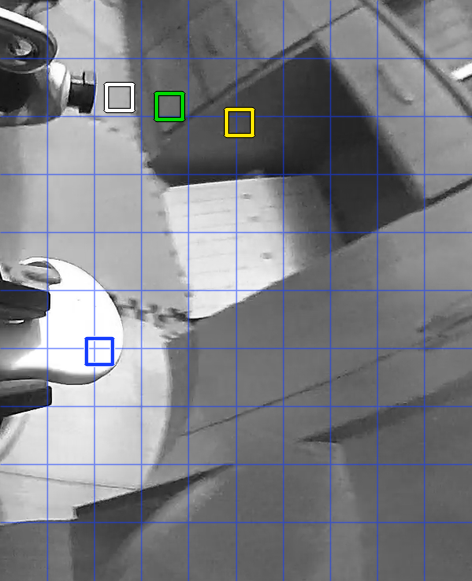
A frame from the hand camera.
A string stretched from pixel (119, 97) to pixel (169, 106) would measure 0.21 m.
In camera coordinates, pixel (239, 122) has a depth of 1.31 m.
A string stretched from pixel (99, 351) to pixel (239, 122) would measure 1.26 m.
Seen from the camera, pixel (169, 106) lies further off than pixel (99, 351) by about 1.23 m.
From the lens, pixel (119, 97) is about 1.46 m away.
